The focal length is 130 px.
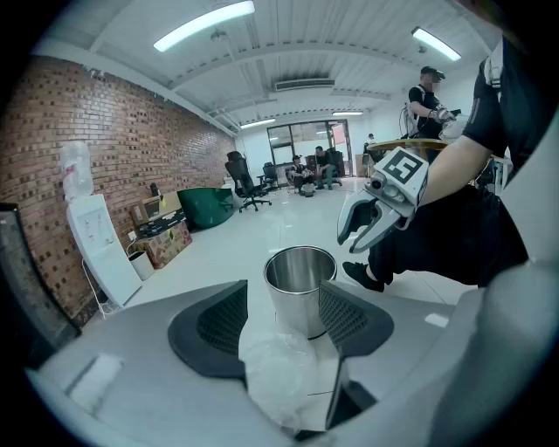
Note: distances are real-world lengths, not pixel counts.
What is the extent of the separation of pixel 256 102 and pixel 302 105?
1.659 m

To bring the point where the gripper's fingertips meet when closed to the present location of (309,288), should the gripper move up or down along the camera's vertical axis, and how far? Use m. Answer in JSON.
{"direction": "down", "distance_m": 0.258}

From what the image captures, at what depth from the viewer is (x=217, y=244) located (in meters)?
1.390

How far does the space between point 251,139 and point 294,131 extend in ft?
5.752

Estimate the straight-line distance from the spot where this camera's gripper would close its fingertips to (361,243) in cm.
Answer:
14.2

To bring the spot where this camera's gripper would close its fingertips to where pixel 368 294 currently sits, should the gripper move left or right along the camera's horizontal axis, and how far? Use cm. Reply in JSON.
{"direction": "right", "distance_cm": 4.0}

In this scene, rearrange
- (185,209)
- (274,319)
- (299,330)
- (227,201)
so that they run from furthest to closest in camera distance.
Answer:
1. (227,201)
2. (185,209)
3. (274,319)
4. (299,330)

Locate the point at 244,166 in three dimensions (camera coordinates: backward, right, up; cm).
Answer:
(-224.8, -69.1, 95.1)

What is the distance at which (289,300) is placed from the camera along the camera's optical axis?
1.150ft

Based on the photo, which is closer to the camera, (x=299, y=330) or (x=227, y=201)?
(x=299, y=330)

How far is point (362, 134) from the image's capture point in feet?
14.226

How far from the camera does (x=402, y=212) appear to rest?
170 mm

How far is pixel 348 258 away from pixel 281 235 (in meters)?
0.702

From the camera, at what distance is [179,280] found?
2.758ft

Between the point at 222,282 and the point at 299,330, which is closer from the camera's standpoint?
the point at 299,330

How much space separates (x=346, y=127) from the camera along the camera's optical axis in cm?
450.4

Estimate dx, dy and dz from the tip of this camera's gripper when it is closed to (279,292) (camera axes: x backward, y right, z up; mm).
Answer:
(-243, -17, -163)

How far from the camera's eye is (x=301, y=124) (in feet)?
15.257

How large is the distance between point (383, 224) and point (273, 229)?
1.380 metres

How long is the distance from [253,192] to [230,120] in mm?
3068

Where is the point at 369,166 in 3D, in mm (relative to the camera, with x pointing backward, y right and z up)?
(-4347, 3337, 2019)

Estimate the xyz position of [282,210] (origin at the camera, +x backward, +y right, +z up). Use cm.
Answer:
(-220.4, 0.5, 13.2)

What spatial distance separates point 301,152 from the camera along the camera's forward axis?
4.979 m

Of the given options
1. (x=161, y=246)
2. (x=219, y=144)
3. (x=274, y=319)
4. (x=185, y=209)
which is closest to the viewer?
(x=274, y=319)

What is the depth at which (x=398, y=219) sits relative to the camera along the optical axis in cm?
17.6

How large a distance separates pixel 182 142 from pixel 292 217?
8.232 ft
